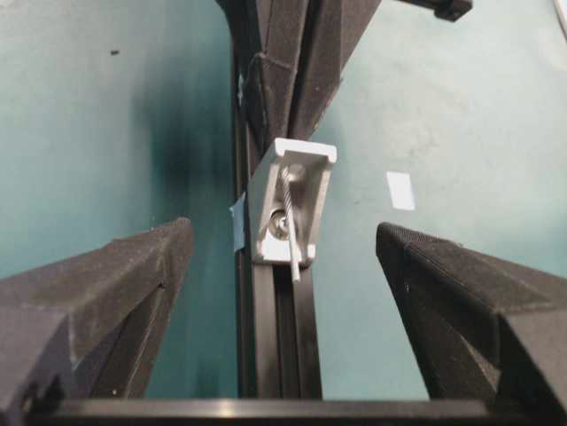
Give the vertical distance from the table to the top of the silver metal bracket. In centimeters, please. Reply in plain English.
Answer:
It reaches 6.3 cm.
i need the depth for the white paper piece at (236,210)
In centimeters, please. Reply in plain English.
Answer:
Around 18.9 cm.
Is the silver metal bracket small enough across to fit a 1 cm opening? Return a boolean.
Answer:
false
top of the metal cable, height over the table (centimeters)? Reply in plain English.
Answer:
Its top is 5.1 cm up.
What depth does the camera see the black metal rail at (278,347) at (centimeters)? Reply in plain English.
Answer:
I'd estimate 16.4 cm.
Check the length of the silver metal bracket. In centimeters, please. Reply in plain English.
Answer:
3.7 cm or so.
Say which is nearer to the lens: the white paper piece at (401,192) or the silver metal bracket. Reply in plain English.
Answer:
That's the silver metal bracket.
